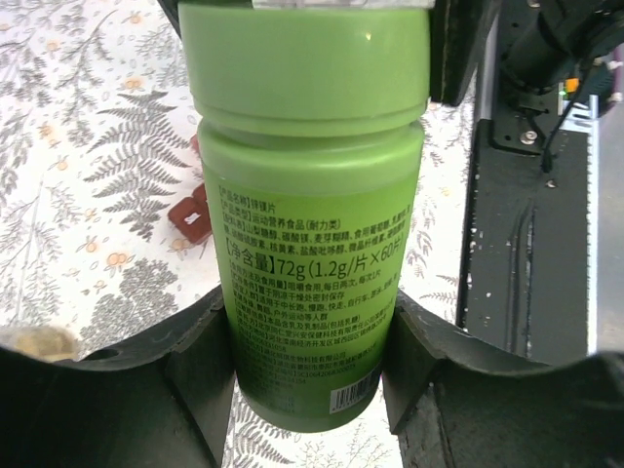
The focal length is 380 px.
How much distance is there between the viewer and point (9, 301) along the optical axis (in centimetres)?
33.7

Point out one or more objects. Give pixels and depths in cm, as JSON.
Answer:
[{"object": "printed bottle", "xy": [310, 195], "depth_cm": 6.9}, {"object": "pill box", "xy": [190, 216], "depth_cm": 34.0}]

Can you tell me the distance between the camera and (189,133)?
0.382 m

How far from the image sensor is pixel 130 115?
0.382 metres

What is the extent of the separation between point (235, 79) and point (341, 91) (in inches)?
0.69

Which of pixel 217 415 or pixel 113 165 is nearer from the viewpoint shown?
pixel 217 415

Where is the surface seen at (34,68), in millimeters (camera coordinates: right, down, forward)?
(-287, -174, 387)

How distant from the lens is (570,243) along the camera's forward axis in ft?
1.237

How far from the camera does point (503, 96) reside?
1.324 ft

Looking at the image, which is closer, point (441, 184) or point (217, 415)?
point (217, 415)

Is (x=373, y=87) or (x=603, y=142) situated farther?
(x=603, y=142)

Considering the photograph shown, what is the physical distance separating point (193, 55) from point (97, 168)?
0.358m

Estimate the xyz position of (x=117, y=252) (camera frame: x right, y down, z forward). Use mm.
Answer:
(-183, 14, 352)

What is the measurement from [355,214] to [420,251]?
312 mm

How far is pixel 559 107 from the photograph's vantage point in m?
0.403

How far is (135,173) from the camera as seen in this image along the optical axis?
1.212ft

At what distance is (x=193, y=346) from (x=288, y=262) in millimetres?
30

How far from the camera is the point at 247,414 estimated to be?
32.9 centimetres
